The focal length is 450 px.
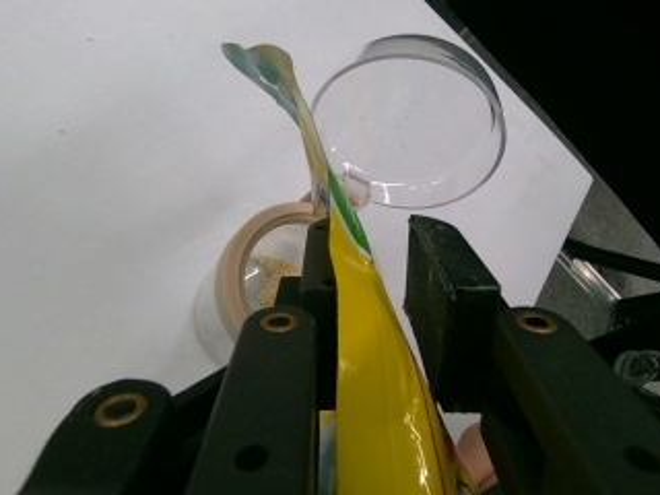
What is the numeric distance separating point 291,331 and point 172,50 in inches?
11.97

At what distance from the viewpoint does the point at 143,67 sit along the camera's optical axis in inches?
11.89

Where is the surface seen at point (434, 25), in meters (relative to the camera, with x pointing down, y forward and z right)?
(-0.216, 0.433, 0.102)

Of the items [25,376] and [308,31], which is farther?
[308,31]

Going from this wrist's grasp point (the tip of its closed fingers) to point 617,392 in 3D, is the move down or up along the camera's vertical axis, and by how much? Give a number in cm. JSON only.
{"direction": "down", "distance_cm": 1.7}

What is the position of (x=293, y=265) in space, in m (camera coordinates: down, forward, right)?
(0.012, 0.308, -0.025)

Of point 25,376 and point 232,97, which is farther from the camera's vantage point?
point 232,97

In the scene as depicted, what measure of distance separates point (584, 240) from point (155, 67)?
145.6cm

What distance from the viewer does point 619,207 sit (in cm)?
147.8

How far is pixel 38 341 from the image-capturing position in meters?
0.24

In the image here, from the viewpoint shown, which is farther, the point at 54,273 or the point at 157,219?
the point at 157,219

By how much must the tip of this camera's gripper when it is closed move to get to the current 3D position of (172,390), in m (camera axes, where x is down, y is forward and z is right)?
(0.080, 0.144, -0.101)

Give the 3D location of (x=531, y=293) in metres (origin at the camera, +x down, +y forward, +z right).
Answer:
(0.040, 0.385, 0.174)

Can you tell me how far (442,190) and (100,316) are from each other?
19.7 centimetres

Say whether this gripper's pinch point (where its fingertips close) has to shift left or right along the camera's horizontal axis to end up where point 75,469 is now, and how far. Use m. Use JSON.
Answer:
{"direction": "left", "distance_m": 0.040}

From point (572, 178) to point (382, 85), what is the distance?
1.171 ft

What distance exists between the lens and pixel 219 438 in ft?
0.17

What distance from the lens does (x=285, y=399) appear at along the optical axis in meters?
0.06

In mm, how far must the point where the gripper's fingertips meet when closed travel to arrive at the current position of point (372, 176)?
106

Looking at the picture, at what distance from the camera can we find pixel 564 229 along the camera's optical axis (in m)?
0.42

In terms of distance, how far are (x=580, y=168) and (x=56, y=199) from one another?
46.6cm

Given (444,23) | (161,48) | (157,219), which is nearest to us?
(157,219)

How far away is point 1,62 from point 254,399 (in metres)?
0.31

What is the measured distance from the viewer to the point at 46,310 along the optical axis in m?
0.24

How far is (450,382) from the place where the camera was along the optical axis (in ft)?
0.27

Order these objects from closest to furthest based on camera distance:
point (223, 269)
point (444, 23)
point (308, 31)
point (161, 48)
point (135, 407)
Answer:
point (135, 407)
point (223, 269)
point (161, 48)
point (308, 31)
point (444, 23)

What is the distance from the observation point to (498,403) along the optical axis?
0.08 metres
